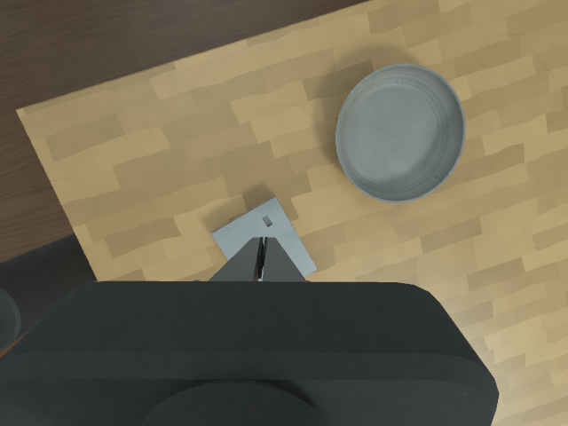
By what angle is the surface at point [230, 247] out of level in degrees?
0
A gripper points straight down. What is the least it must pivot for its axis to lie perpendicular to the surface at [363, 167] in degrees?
0
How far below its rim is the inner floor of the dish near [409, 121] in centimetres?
2.3
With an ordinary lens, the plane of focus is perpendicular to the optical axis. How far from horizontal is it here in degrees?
11
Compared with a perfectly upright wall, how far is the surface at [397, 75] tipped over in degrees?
39
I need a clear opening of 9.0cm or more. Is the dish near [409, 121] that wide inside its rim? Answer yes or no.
yes
